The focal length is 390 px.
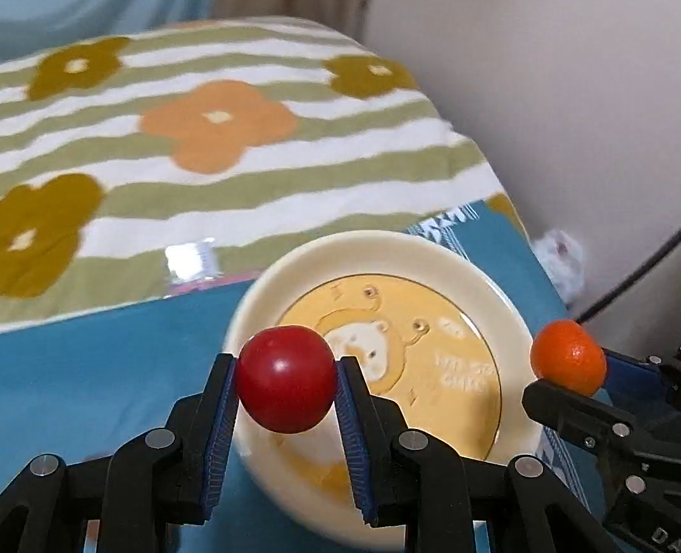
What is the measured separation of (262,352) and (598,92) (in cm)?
82.1

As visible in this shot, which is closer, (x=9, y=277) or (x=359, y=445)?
(x=359, y=445)

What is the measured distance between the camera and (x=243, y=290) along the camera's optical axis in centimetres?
26.8

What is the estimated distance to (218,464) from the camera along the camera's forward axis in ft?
0.25

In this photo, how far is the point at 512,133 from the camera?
82.7 centimetres

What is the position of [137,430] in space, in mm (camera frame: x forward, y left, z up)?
(192, 115, -91)

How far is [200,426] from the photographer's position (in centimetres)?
8.0

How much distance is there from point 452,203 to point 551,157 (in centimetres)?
34.9

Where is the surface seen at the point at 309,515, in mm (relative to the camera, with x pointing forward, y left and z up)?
(159, 11, -114)

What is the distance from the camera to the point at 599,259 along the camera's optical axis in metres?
0.71

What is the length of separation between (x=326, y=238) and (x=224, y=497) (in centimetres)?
17.2

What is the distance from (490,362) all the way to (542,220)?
707 millimetres

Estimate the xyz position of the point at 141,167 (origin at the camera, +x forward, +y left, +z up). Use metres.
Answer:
(0.549, 0.315, 0.176)

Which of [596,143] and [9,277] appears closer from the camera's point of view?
[9,277]

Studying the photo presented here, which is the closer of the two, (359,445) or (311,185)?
(359,445)

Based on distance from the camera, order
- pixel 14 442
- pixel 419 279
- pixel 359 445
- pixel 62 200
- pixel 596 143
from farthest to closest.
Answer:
pixel 596 143, pixel 62 200, pixel 419 279, pixel 14 442, pixel 359 445

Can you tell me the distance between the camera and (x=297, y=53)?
849 millimetres

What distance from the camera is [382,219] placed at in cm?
57.4

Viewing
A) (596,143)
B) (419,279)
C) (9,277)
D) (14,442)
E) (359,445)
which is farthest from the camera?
(596,143)

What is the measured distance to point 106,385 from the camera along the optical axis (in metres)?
0.20

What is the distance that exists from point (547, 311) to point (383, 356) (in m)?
0.16

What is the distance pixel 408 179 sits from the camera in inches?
25.07

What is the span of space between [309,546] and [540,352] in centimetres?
15.4
